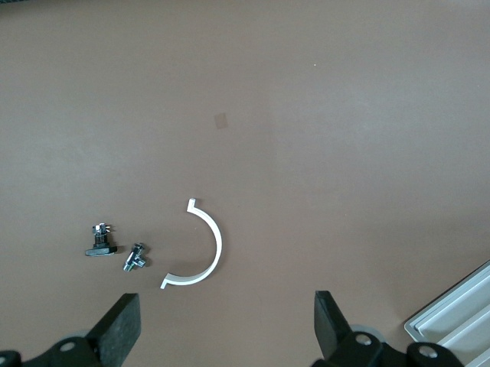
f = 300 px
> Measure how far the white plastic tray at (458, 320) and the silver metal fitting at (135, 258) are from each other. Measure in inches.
about 25.6 in
